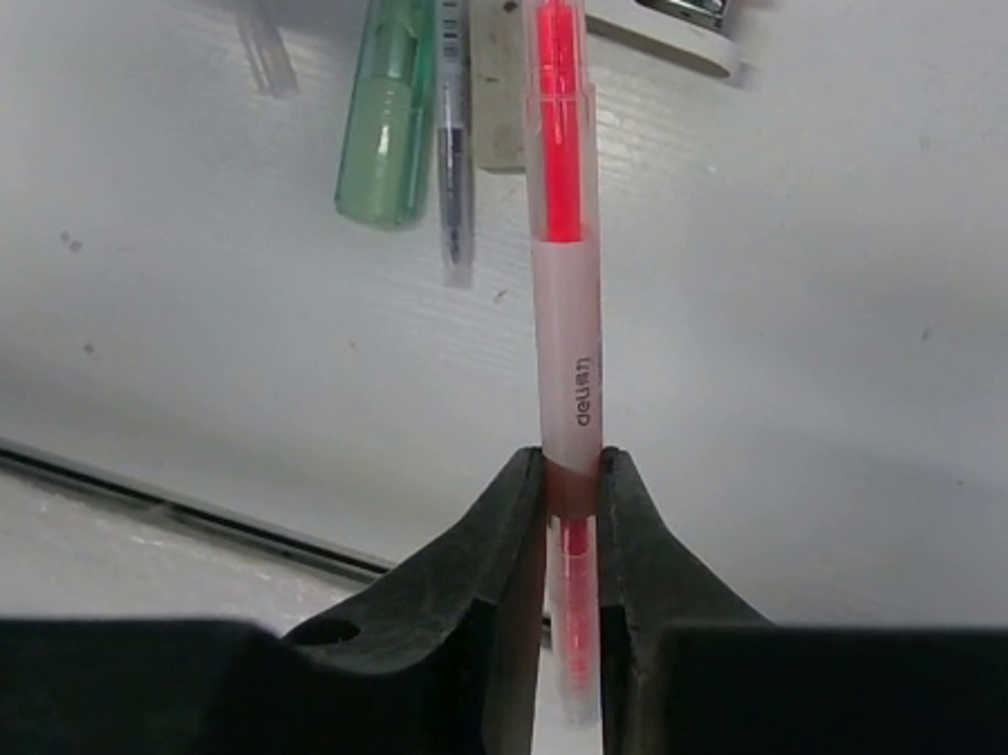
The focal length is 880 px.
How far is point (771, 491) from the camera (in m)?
0.308
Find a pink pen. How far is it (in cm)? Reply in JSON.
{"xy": [558, 92], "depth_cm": 13.7}
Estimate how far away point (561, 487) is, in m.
0.134
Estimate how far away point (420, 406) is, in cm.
31.8
